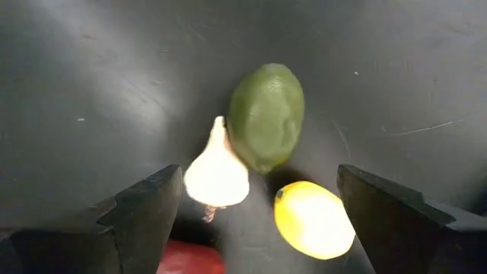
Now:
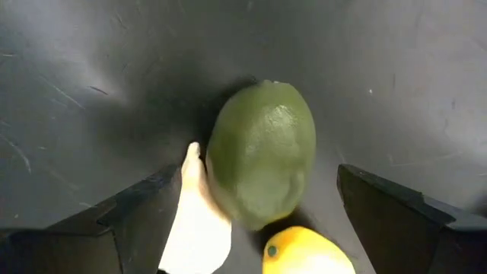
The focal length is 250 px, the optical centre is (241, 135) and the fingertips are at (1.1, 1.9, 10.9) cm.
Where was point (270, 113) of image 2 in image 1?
[267, 81]
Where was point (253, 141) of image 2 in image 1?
[256, 102]
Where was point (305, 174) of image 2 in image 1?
[296, 125]
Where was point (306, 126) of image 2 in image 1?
[295, 90]
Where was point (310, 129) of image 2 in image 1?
[298, 92]
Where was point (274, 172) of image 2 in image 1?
[272, 124]
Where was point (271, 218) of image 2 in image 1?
[274, 160]
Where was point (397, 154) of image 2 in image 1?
[389, 124]
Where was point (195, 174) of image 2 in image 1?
[221, 136]
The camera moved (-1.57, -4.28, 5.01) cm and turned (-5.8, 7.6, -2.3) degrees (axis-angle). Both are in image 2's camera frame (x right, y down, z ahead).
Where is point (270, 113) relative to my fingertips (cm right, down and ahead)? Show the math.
In image 1: (267, 81)
Lens distortion: small
With the camera's turn undone = (267, 81) rotated by (5.8, -7.6, 2.3) degrees = (237, 55)
Shift in y = 55 - 113 = -58 px
Pixels from centre = 55 - 135 = -80 px
Depth = (focal length * move down - pixels from centre * move ahead) / shift = (250 * (-4.28) - (-80) * 5.01) / (-58) = (-1070 - (-400.8)) / (-58) = -669.2 / (-58) = 11.5 cm
Right of the camera = (x - centre x) * depth / focal length = (270 - 241) * 11.5 / 250 = 1.3 cm
Down from the camera = (y - centre y) * depth / focal length = (113 - 135) * 11.5 / 250 = -1.0 cm
Offset = (right, down, depth) - fingertips = (1.3, -1.0, 11.5) - (1.1, 1.9, 10.9) = (0.2, -2.9, 0.6) cm
Between the fingers? no
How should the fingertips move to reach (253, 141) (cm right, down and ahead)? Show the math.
In image 1: (256, 102)
Lens distortion: small
With the camera's turn undone = (256, 102) rotated by (5.8, -7.6, 2.3) degrees = (225, 76)
Shift in y = 76 - 141 = -65 px
Pixels from centre = 76 - 135 = -59 px
Depth = (focal length * move down - pixels from centre * move ahead) / shift = (250 * (-4.28) - (-59) * 5.01) / (-65) = (-1070 - (-295.59)) / (-65) = -774.41 / (-65) = 11.9 cm
Right of the camera = (x - centre x) * depth / focal length = (253 - 241) * 11.9 / 250 = 0.6 cm
Down from the camera = (y - centre y) * depth / focal length = (141 - 135) * 11.9 / 250 = 0.3 cm
Offset = (right, down, depth) - fingertips = (0.6, 0.3, 11.9) - (1.1, 1.9, 10.9) = (-0.5, -1.6, 1.0) cm
Between the fingers? maybe
